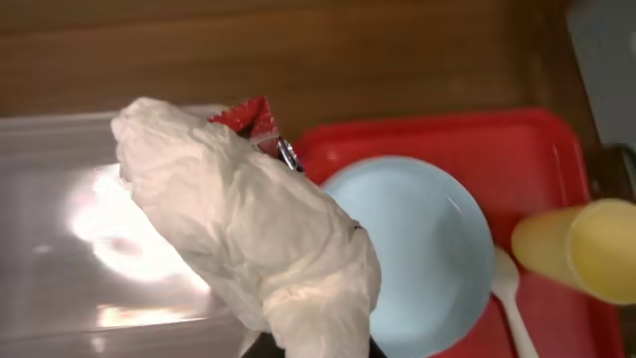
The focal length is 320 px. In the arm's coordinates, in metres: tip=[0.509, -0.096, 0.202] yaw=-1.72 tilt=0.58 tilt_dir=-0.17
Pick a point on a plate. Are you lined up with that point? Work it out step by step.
Plate: at (413, 207)
Spot straight below the gripper: (314, 243)
Offset right in the picture ≈ 0.096 m
Offset up in the picture ≈ 0.035 m
Picture right, in the arm's axes = (cos(yaw), sin(yaw)) = (cos(-1.72), sin(-1.72)) = (-0.149, -0.989)
Picture up, in the arm's axes = (-sin(yaw), cos(yaw)) = (0.989, -0.149)
Move = offset right × picture right + offset up × picture up = 0.096 × (-0.149, -0.989) + 0.035 × (0.989, -0.149) = (0.020, -0.100) m
New position = tip + move = (0.509, -0.096) + (0.020, -0.100) = (0.529, -0.196) m
Length of the move = √(0.020² + (-0.100)²) = 0.102 m
Lined up (within 0.02 m)? 0.102 ≥ 0.02, so no
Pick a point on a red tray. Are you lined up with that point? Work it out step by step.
Red tray: at (509, 152)
Spot straight below the gripper: (314, 243)
Offset right in the picture ≈ 0.194 m
Offset up in the picture ≈ 0.090 m
Picture right, in the arm's axes = (cos(yaw), sin(yaw)) = (cos(-1.72), sin(-1.72)) = (-0.149, -0.989)
Picture up, in the arm's axes = (-sin(yaw), cos(yaw)) = (0.989, -0.149)
Move = offset right × picture right + offset up × picture up = 0.194 × (-0.149, -0.989) + 0.090 × (0.989, -0.149) = (0.060, -0.205) m
New position = tip + move = (0.509, -0.096) + (0.060, -0.205) = (0.569, -0.301) m
Length of the move = √(0.060² + (-0.205)²) = 0.214 m
Lined up (within 0.02 m)? 0.214 ≥ 0.02, so no
